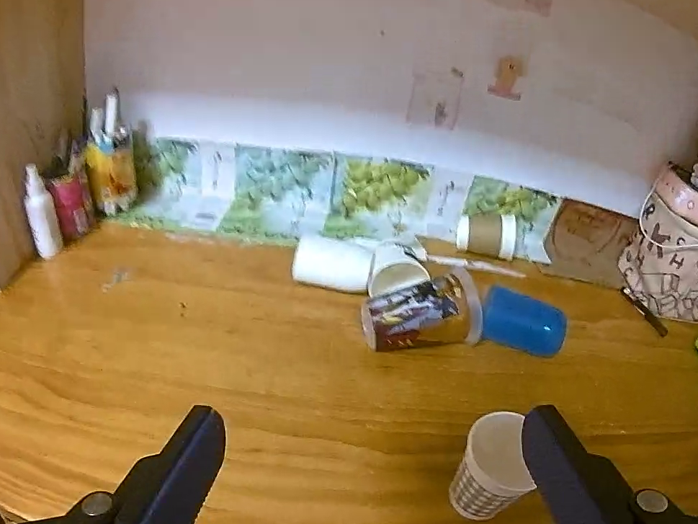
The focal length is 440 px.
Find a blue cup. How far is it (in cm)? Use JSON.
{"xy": [524, 320], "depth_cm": 48.7}
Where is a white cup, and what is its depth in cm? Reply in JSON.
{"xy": [334, 262], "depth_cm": 52.1}
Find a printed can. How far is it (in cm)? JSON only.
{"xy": [419, 311], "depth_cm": 45.2}
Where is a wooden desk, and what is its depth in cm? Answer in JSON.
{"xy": [196, 345], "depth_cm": 44.7}
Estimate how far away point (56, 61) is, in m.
0.450
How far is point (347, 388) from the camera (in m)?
0.439
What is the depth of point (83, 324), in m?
0.436
